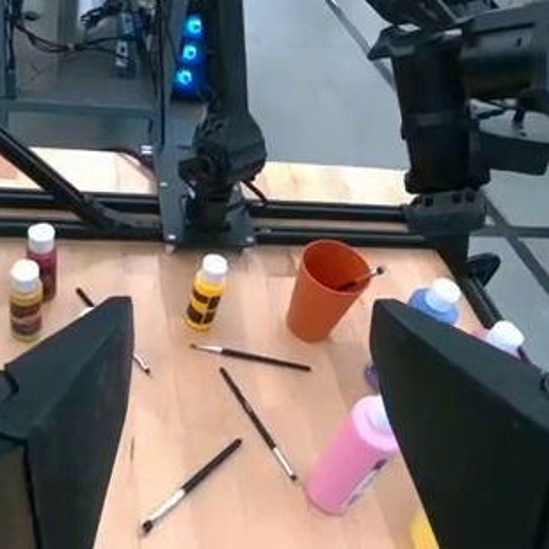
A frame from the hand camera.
**How wide does the orange cup measure (inches)?**
approximately 2.7 in

**Depth reading at the orange cup (inches)?**
approximately 26.9 in

**The orange cup length (inches)?**
approximately 4.8 in

